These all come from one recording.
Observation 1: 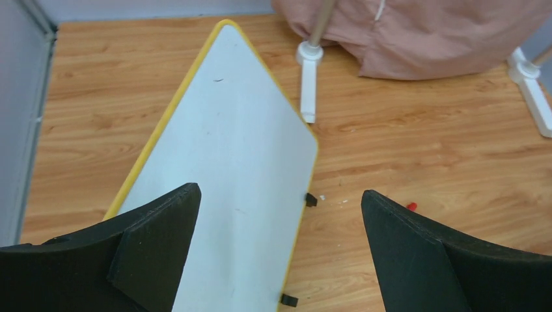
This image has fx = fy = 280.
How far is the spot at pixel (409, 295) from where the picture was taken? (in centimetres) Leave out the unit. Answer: 9.3
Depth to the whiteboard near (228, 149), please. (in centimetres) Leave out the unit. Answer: 32.0
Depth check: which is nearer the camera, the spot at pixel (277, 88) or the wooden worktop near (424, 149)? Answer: spot at pixel (277, 88)
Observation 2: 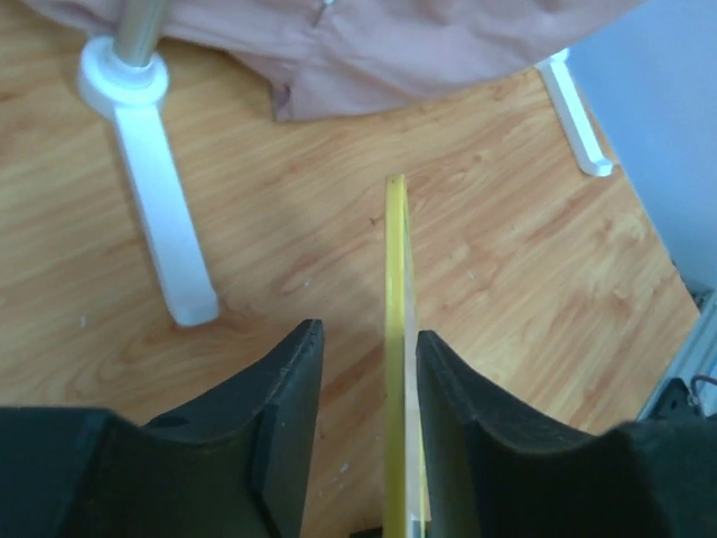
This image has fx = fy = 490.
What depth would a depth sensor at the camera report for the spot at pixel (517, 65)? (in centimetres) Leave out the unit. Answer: 38.7
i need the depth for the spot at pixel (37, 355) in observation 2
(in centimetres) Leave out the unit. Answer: 30.2
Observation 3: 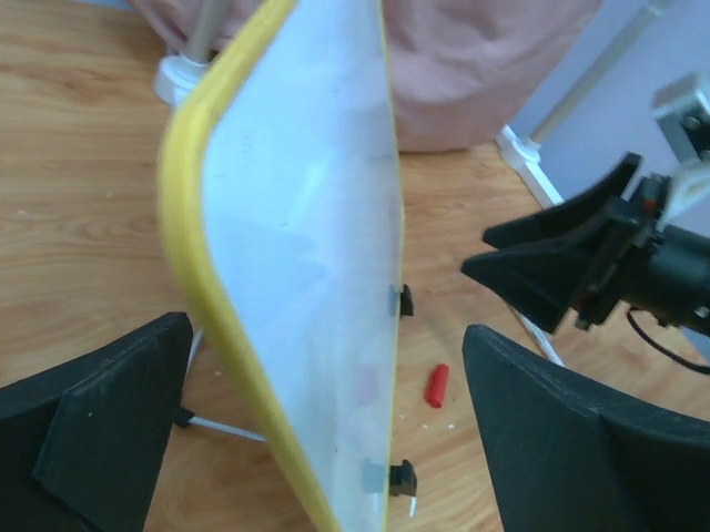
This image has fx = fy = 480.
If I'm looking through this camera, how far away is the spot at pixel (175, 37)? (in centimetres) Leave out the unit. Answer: 46.0
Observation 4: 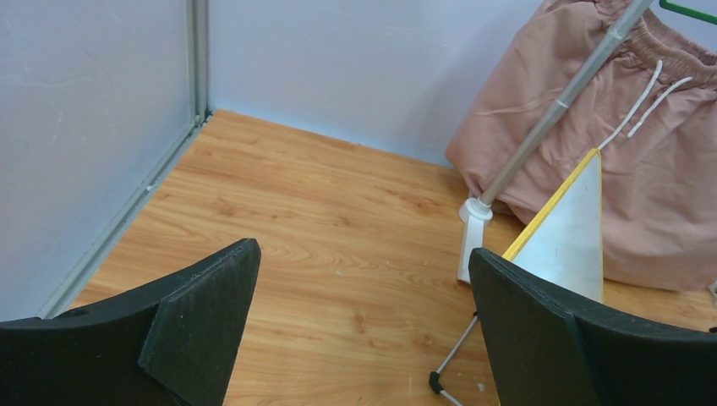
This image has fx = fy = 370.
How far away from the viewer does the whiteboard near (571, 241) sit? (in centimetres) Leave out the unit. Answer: 37.2
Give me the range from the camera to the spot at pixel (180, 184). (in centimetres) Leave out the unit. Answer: 56.2
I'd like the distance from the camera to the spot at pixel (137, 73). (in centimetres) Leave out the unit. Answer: 51.2
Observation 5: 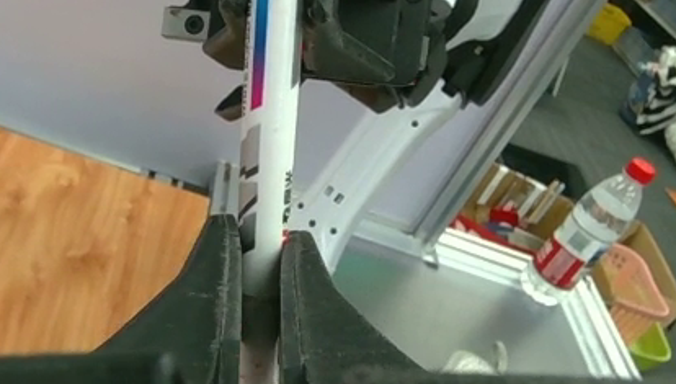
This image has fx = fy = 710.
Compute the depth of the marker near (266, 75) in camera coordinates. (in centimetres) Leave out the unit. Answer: 12.5
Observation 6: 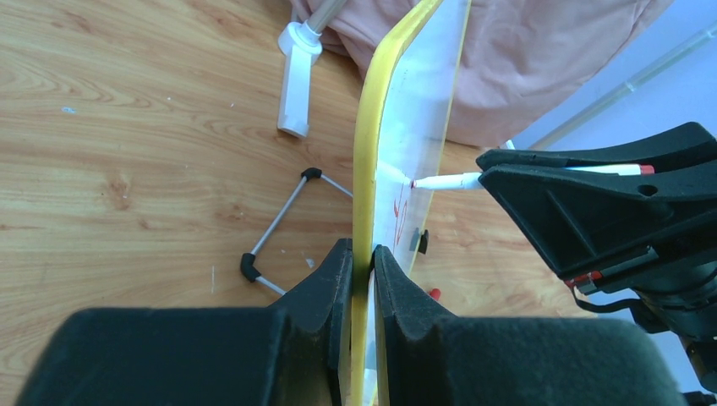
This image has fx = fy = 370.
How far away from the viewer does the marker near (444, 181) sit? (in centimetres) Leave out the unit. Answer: 21.2
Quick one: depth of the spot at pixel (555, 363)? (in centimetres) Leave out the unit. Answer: 3.2
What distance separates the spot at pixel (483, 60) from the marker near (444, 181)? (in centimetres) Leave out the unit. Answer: 37.4
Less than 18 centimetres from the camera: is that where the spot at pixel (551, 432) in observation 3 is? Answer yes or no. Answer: Yes.
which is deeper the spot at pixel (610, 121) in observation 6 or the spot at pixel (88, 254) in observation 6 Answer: spot at pixel (610, 121) in observation 6
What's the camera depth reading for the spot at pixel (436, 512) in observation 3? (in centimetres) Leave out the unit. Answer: 34.0
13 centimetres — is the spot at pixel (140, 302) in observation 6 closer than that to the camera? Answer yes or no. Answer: No.
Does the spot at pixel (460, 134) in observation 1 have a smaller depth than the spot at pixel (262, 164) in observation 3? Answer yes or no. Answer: No.
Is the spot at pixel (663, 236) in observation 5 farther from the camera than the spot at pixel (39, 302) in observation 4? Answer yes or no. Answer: Yes.
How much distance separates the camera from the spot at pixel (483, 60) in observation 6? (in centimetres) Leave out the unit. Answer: 51.0
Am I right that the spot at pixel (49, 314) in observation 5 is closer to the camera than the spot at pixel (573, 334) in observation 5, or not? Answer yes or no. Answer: Yes.
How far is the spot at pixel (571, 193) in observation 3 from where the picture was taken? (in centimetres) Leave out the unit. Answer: 85.7
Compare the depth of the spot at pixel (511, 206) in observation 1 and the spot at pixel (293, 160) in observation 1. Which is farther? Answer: spot at pixel (511, 206) in observation 1
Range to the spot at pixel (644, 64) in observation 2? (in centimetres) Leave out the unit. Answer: 67.1
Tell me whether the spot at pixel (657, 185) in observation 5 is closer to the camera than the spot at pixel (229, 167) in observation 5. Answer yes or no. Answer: No.
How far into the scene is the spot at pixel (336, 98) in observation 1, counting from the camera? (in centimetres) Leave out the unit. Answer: 59.8
